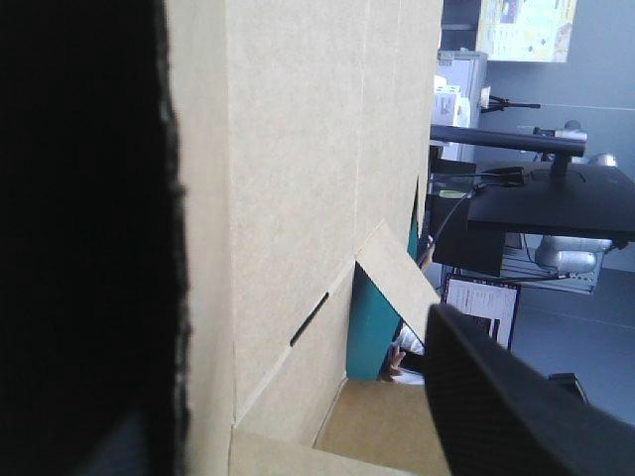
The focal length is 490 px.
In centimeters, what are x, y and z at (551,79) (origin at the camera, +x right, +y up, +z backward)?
(108.3, 61.1, -226.1)

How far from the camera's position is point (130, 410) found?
0.247ft

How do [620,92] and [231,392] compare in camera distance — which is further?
[620,92]

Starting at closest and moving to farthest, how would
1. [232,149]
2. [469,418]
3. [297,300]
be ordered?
[469,418] < [232,149] < [297,300]

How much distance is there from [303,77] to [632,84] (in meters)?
2.495

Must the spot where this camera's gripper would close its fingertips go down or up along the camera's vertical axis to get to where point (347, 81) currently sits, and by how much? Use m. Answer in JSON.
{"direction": "up", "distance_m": 0.096}

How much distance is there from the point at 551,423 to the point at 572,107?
2532mm

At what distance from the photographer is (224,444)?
16.4cm

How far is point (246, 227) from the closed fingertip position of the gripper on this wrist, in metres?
0.056

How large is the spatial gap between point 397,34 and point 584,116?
2.299 meters

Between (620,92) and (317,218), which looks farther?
(620,92)

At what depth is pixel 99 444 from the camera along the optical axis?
2.58 inches

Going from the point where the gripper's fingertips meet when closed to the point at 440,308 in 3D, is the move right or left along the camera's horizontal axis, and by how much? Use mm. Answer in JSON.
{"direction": "right", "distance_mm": 27}

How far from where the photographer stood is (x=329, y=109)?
0.222 m

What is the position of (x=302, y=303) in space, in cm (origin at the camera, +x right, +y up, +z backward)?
(-0.5, -4.3, -23.2)

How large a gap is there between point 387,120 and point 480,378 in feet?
0.891

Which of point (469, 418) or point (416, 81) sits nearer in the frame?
point (469, 418)

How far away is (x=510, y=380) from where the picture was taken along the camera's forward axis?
0.270 ft

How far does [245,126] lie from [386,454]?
0.749 ft

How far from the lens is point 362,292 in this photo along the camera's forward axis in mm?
342

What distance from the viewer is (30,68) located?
81 millimetres

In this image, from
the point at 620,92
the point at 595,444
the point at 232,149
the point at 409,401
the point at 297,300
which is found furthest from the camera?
the point at 620,92

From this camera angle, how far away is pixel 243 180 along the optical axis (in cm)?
15.6

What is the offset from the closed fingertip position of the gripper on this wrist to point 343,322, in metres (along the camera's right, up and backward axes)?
(0.018, -0.040, -0.200)

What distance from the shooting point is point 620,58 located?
2166 mm

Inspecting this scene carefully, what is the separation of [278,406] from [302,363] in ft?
0.092

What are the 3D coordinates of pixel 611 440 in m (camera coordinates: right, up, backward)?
(0.039, -0.030, -0.064)
